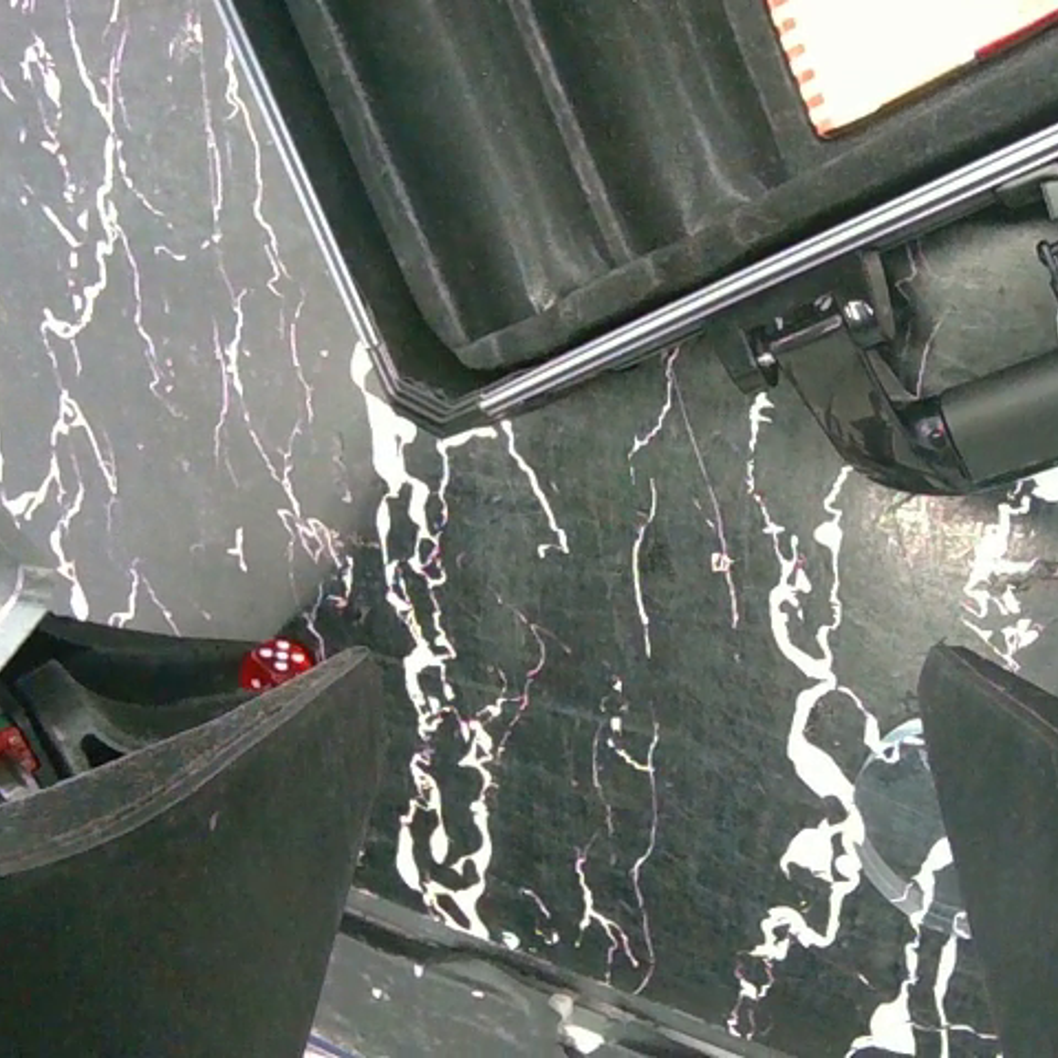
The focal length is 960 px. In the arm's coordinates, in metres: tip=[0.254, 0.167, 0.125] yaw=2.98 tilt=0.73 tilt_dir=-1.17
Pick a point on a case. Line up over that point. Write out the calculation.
Case: at (585, 197)
Spot straight below the gripper: (838, 504)
Gap right in the picture ≈ -0.060 m
Gap up in the picture ≈ 0.075 m
Picture right, in the arm's axes = (cos(yaw), sin(yaw)) = (cos(2.98), sin(2.98)) = (-0.987, 0.161)
Picture up, in the arm's axes = (-sin(yaw), cos(yaw)) = (-0.161, -0.987)
Move = gap right × picture right + gap up × picture up = -0.060 × (-0.987, 0.161) + 0.075 × (-0.161, -0.987) = (0.047, -0.084) m
Target = tip + move = (0.254, 0.167) + (0.047, -0.084) = (0.301, 0.083) m
Distance to move = √(0.047² + (-0.084)²) = 0.096 m
Lined up before moving (within 0.02 m)? 0.096 ≥ 0.02, so no
